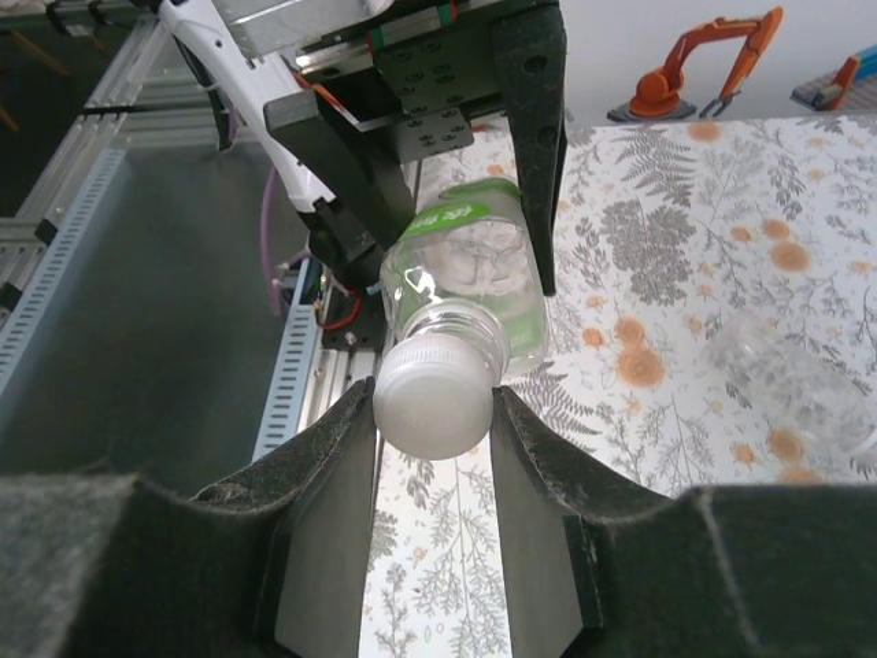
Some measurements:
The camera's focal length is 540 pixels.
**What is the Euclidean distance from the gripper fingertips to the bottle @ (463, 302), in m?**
0.037 m

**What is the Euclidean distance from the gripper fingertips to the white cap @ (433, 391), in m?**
0.014 m

